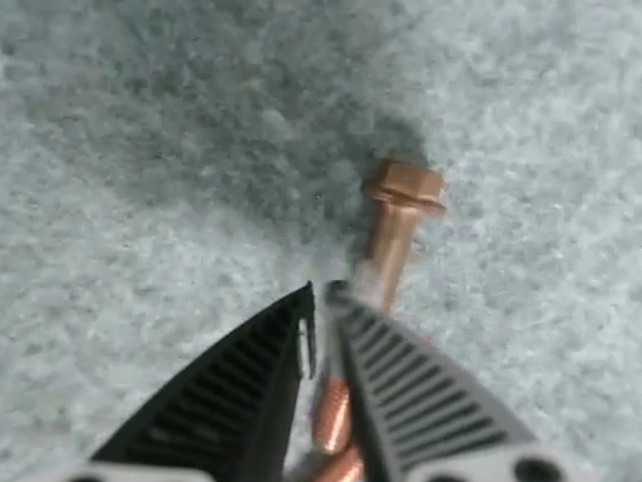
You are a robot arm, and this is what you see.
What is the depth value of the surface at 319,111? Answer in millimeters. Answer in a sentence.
The surface at 319,111 sits 132 mm from the camera.
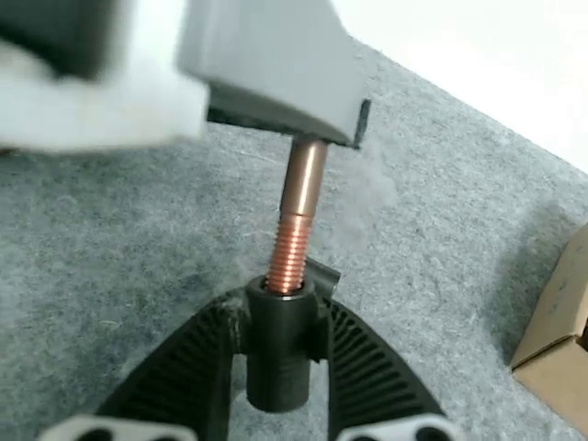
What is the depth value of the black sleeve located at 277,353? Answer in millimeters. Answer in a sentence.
The black sleeve located at 277,353 sits 110 mm from the camera.
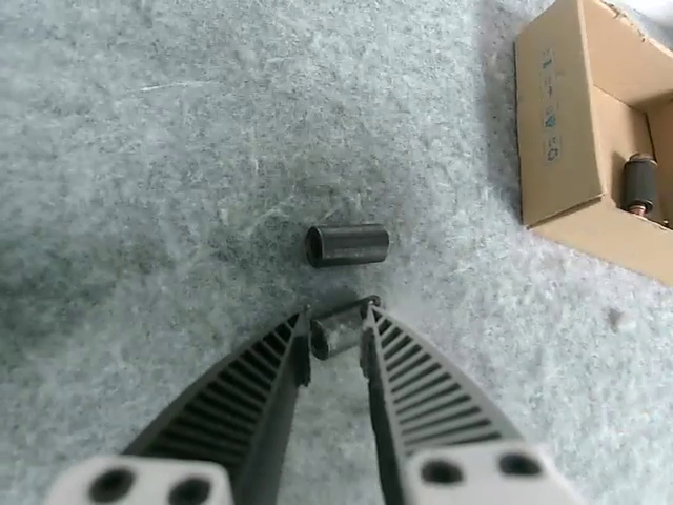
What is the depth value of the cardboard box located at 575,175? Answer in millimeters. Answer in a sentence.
The cardboard box located at 575,175 sits 256 mm from the camera.
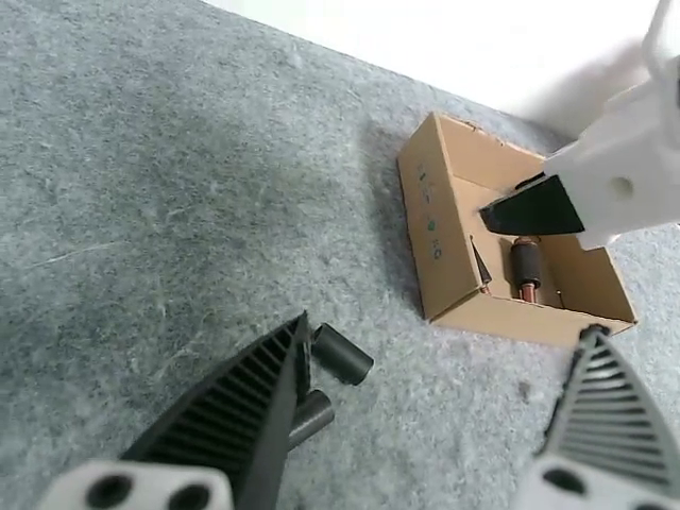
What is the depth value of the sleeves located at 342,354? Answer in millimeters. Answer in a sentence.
The sleeves located at 342,354 sits 253 mm from the camera.
